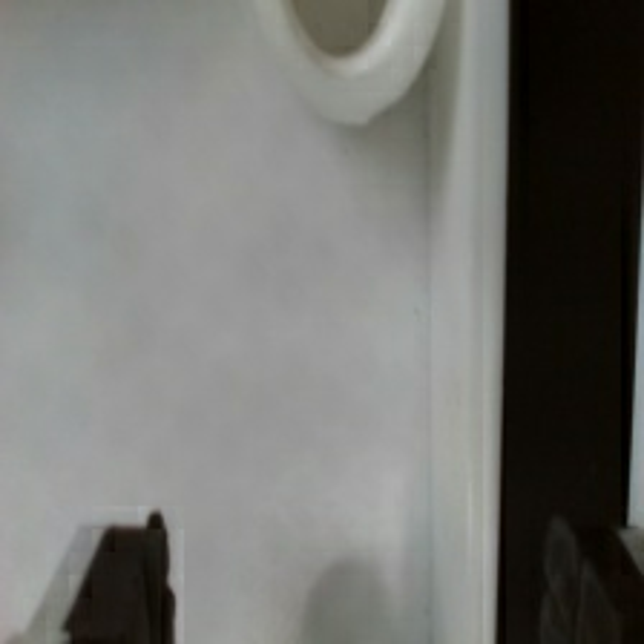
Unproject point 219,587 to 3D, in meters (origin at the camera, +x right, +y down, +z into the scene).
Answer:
(-0.028, 0.039, 0.118)

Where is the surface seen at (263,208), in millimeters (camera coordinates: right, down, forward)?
(-14, -14, 103)

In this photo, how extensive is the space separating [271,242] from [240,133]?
0.015 m

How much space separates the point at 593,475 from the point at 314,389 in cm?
8.1

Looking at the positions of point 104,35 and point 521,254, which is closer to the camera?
point 104,35

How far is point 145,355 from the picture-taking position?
10.6cm

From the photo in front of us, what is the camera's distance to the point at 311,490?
0.116 m

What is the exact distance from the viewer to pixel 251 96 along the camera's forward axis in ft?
0.325

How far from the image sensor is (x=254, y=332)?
10.7 centimetres

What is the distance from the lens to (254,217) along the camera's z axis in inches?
4.06

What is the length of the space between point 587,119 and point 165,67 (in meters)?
0.098

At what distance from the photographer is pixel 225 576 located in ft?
0.385

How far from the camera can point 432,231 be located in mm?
108

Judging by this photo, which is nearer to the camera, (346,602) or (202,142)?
(202,142)

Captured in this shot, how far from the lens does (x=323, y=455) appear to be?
0.115m

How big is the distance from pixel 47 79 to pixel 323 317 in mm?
65

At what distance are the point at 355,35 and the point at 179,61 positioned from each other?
37 millimetres

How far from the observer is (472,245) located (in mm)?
109

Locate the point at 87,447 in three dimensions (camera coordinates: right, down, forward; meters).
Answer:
(-0.057, 0.017, 0.108)

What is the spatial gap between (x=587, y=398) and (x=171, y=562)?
113 millimetres
